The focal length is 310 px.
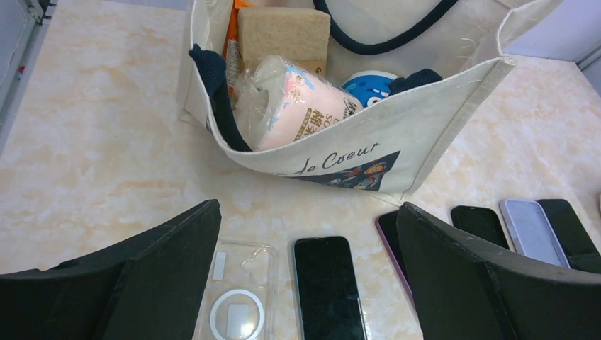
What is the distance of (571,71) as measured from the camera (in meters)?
0.744

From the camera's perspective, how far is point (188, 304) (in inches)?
4.44

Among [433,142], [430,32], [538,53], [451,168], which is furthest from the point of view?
[538,53]

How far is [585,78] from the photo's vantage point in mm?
744

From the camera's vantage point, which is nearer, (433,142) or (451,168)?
(433,142)

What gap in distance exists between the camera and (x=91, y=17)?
1.513 ft

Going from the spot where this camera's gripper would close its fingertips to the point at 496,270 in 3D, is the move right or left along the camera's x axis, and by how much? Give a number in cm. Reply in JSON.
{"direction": "right", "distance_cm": 4.5}

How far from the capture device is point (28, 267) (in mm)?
294

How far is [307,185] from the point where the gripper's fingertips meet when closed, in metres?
0.262

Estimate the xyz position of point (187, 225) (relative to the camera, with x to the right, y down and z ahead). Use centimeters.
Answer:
(-4.3, 2.0, 11.1)

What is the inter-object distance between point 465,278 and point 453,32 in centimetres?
30.5

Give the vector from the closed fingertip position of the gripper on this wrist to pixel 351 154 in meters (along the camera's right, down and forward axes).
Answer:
(0.040, -0.033, 0.116)

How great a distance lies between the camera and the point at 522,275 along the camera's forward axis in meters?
0.064

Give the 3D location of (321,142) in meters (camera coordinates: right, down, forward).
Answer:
(0.011, -0.020, 0.219)

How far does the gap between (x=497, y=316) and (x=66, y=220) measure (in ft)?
1.279

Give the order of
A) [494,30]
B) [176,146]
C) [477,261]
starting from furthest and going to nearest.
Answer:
[176,146], [494,30], [477,261]

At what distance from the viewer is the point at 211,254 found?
0.139 meters

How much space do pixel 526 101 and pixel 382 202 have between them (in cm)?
45.3

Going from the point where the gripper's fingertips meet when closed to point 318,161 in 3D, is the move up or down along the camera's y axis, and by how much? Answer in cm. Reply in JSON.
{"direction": "up", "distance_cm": 2.6}

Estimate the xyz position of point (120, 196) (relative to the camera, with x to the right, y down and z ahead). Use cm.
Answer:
(-21.1, 3.0, 34.6)

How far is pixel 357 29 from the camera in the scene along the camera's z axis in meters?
0.374

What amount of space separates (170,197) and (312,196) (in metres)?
0.175

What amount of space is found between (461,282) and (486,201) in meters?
0.457

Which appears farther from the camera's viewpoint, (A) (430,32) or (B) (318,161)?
(A) (430,32)

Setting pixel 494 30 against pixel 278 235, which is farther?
pixel 278 235

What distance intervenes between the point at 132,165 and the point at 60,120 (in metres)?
0.107

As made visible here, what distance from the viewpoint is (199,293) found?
124 mm
